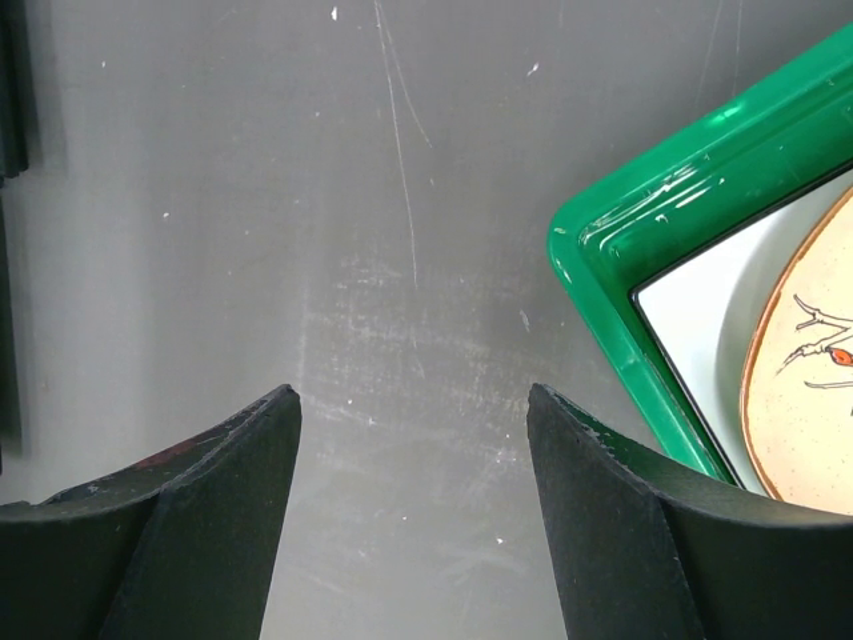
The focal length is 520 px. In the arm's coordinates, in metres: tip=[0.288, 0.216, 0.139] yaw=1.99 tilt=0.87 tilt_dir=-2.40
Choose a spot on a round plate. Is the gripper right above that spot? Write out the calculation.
Round plate: pixel (813, 360)
Going straight down, the gripper lands at: (504, 349)
Gap right in the image ~ 0.127 m
Gap up in the image ~ 0.004 m
Image right, in the arm's axes = (cos(yaw), sin(yaw)) = (cos(1.99), sin(1.99)) = (-0.407, 0.913)
Image up, in the arm's axes = (-sin(yaw), cos(yaw)) = (-0.913, -0.407)
Move = gap right * image right + gap up * image up = 0.127 * (-0.407, 0.913) + 0.004 * (-0.913, -0.407) = (-0.055, 0.114) m
Target = tip + move = (0.288, 0.216) + (-0.055, 0.114) = (0.233, 0.330) m
Distance to move = sqrt((-0.055)**2 + 0.114**2) = 0.127 m
Lined up (within 0.02 m)? 0.127 >= 0.02, so no
